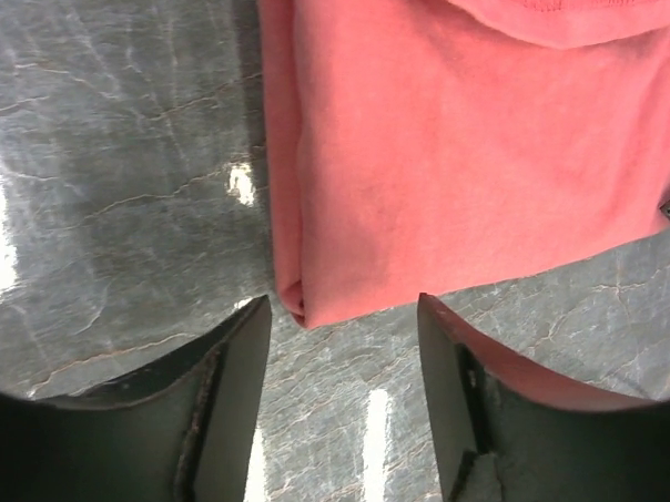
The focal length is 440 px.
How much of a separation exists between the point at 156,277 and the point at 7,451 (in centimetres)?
11.3

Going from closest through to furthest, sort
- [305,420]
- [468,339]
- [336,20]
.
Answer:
[468,339] < [336,20] < [305,420]

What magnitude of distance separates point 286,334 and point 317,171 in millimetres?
74

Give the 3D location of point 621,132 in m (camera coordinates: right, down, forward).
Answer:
(0.134, -0.056, 0.198)

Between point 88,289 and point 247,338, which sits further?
point 88,289

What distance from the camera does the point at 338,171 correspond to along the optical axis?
13.7cm

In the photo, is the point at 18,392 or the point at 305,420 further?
the point at 305,420

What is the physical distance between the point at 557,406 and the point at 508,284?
0.195 meters

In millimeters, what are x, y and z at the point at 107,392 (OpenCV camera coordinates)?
(-37, 23, 72)

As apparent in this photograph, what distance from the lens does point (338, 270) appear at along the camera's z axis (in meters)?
0.150

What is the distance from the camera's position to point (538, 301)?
0.252 meters

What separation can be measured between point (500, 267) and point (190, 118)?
13.8cm

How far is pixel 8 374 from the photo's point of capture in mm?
136

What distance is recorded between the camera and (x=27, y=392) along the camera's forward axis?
13.9cm

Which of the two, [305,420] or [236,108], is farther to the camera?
[305,420]

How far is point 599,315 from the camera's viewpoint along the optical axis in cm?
28.8

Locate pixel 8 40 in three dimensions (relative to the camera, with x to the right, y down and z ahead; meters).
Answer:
(-0.086, -0.056, 0.117)

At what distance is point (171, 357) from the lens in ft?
0.308

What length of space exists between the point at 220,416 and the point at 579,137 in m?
0.184

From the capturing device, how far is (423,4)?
5.30 inches

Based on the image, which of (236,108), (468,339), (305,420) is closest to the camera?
(468,339)

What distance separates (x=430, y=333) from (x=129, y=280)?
0.325ft

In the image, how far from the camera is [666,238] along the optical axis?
306mm
